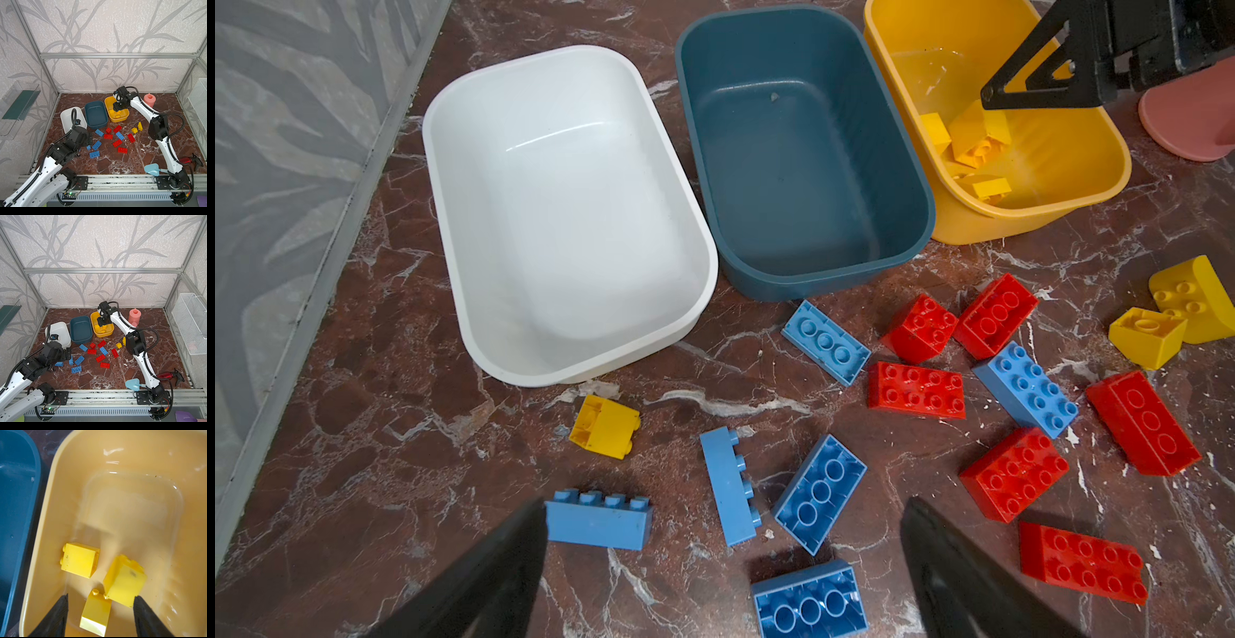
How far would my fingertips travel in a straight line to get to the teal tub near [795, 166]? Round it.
12 inches
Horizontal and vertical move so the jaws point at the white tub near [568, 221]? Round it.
left 5 inches; up 1 inch
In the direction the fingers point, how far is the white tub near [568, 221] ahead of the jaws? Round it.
10 inches
